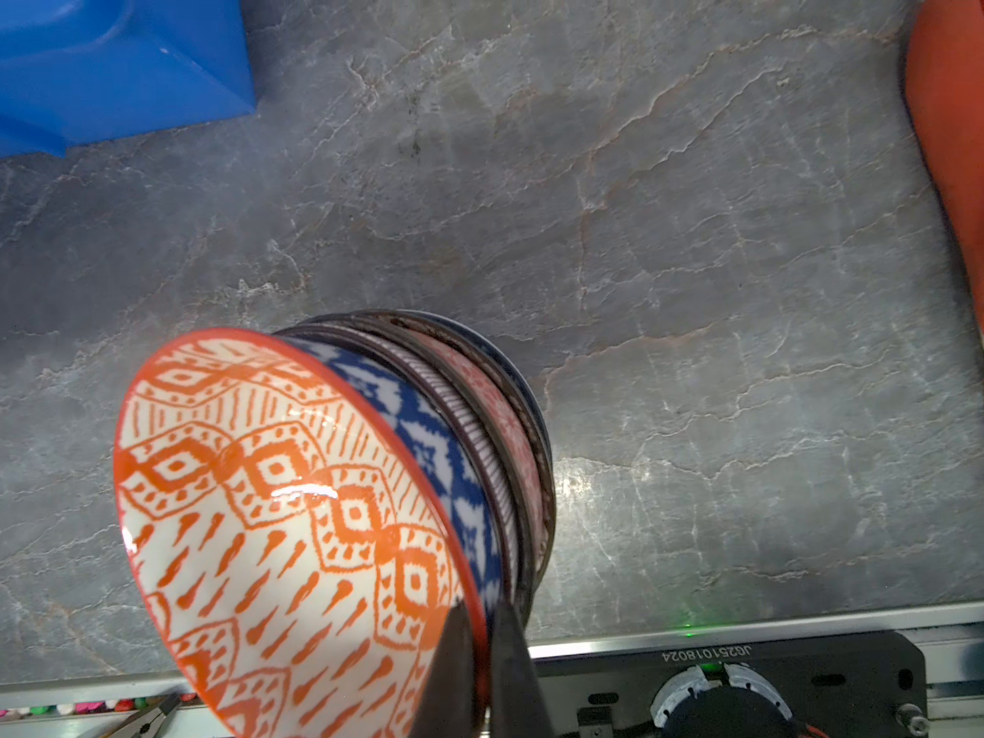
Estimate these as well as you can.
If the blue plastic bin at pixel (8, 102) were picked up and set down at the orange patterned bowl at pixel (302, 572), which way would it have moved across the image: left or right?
right
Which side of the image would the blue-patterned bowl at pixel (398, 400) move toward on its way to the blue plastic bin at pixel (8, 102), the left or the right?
left
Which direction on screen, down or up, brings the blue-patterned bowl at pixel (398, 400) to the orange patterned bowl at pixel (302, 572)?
down
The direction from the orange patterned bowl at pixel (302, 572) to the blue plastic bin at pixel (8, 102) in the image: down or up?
up
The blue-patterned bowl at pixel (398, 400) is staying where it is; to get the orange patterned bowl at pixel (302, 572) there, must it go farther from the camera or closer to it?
closer
